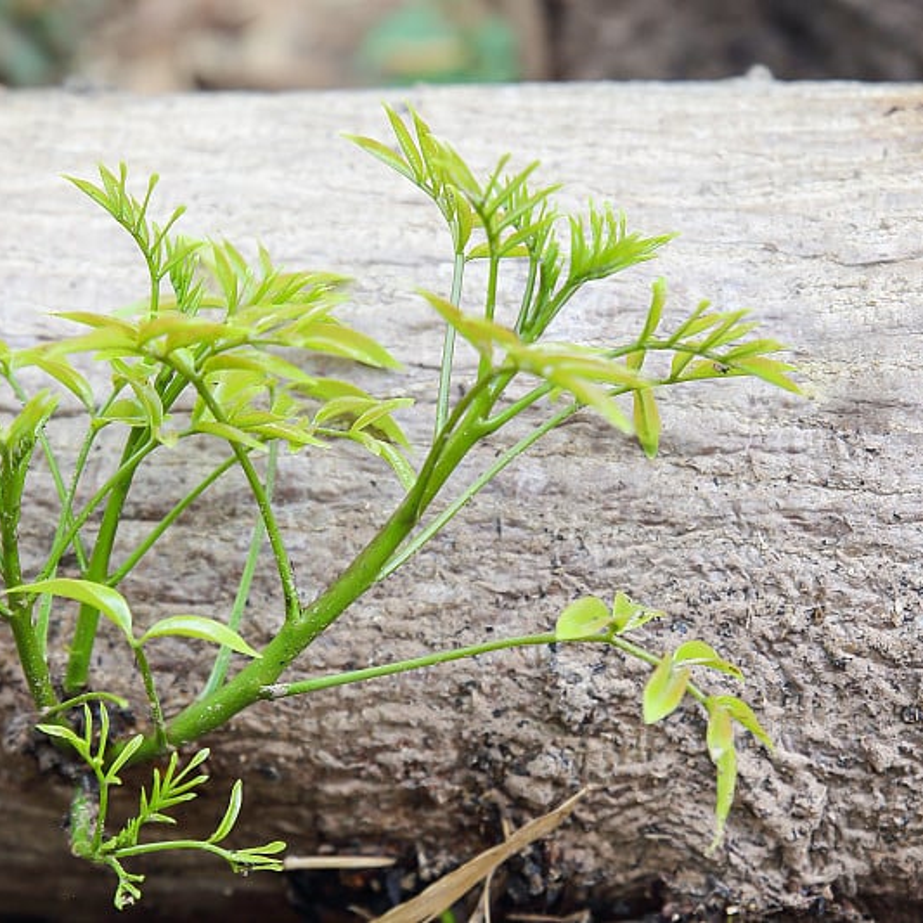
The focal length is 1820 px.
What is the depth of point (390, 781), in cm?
36.9
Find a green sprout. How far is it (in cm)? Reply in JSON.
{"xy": [264, 413], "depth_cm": 30.5}
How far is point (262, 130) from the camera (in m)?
0.419
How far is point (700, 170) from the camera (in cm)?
39.4
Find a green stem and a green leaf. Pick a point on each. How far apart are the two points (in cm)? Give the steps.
Green stem: at (400, 667), depth ≈ 31.0 cm
Green leaf: at (87, 598), depth ≈ 28.7 cm
Difference across the image ≈ 5.2 cm
Depth difference = 31.0 − 28.7 = 2.3 cm
Total distance = √(difference across the image² + depth difference²) = √(5.2² + 2.3²) = 5.7 cm
